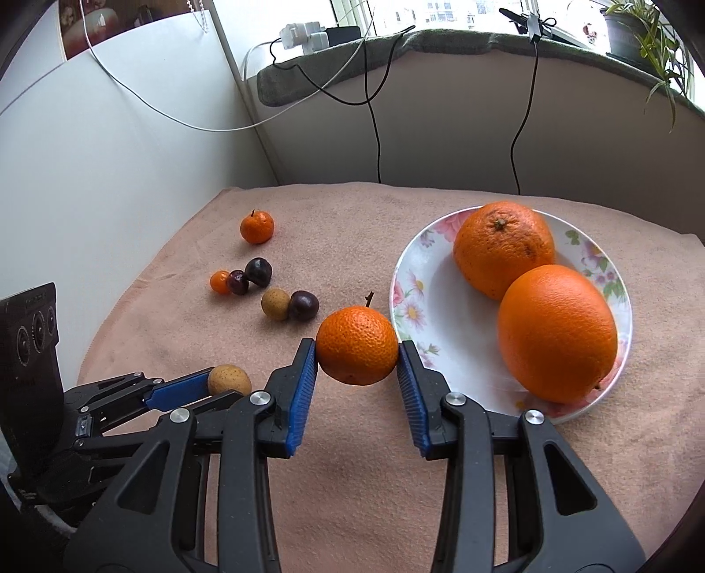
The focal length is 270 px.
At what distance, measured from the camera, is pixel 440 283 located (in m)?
0.190

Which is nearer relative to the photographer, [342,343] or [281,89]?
[342,343]

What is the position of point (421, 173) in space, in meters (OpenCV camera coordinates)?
(0.113, -0.180, 0.429)

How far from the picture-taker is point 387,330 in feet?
0.366

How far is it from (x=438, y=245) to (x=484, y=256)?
5.4cm

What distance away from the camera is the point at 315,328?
0.208m

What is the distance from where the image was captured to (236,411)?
69 mm

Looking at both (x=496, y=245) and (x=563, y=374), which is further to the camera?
(x=496, y=245)

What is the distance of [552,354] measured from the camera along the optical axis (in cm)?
9.1

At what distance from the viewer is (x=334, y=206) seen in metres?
0.311

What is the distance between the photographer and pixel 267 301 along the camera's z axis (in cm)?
21.3

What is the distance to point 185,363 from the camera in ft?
0.679

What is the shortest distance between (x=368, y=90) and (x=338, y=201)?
0.690ft

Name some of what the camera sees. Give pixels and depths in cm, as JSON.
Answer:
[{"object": "flowered plate", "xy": [408, 282], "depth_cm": 18.2}, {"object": "stemmed mandarin", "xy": [357, 346], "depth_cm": 10.4}, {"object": "peach-coloured cloth", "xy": [353, 485], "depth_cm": 12.1}]

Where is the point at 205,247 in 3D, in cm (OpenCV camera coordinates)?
(-20.7, -4.3, 33.6)

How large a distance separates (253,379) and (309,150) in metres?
0.447

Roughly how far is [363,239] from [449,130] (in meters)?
0.252

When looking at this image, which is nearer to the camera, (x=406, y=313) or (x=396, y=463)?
(x=396, y=463)
